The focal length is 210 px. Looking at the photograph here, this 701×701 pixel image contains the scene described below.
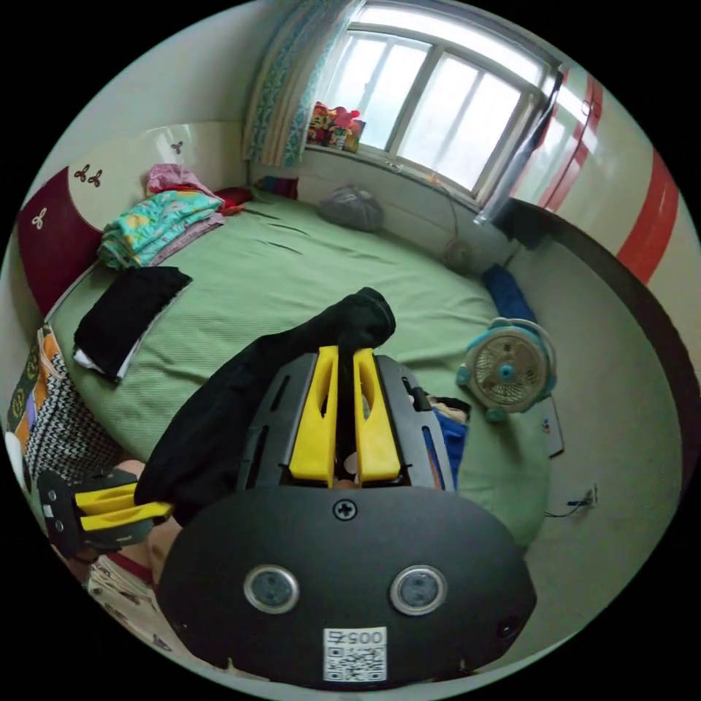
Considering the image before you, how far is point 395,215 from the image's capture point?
1.335 meters

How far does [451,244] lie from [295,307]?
1311 millimetres

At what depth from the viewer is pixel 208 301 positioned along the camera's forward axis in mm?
591

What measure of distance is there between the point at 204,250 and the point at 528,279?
2016 millimetres

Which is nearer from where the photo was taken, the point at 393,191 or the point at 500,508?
the point at 500,508

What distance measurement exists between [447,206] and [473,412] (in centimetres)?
143.6

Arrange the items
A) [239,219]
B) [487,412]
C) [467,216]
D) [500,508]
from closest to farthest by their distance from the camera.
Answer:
[500,508], [487,412], [239,219], [467,216]

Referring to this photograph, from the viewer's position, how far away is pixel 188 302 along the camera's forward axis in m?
0.567

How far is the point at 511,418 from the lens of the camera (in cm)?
65.1

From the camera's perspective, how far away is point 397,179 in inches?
44.89

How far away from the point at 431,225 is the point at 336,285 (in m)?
1.097

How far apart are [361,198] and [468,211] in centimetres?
79.3

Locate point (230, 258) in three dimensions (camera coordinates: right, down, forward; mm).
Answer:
(-518, -428, 761)

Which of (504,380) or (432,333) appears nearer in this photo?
(504,380)

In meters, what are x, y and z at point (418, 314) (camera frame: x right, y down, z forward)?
(0.307, -0.185, 0.863)

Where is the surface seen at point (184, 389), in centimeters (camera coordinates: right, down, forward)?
(-42.2, 8.4, 42.7)

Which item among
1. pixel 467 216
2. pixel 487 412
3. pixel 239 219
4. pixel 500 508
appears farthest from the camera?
pixel 467 216

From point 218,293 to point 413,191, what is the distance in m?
1.447

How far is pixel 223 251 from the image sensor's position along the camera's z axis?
2.580 feet

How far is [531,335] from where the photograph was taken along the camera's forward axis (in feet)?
1.591

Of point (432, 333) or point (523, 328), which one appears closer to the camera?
point (523, 328)

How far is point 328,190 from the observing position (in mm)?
1301

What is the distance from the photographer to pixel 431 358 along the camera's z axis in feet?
2.227
